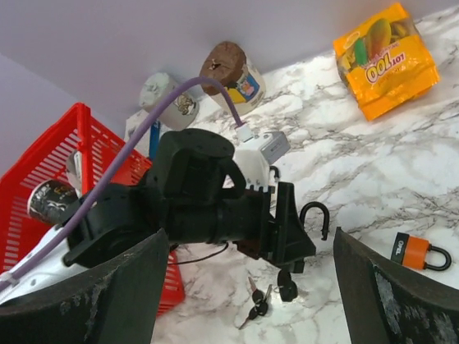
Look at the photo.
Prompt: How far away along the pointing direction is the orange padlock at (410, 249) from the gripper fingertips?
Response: 14.6 cm

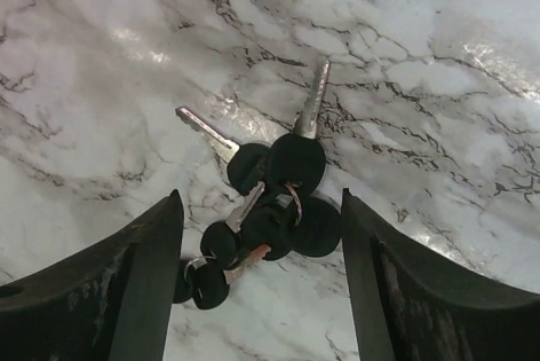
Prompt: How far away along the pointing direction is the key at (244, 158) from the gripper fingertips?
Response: 5.3 cm

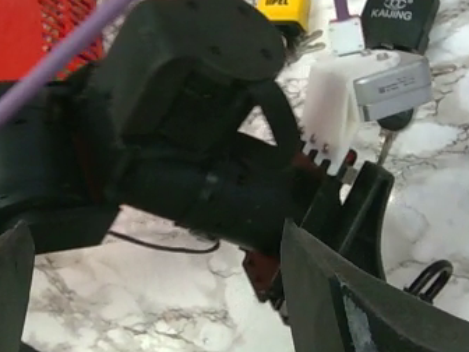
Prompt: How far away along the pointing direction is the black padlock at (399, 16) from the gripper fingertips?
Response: 27.5 cm

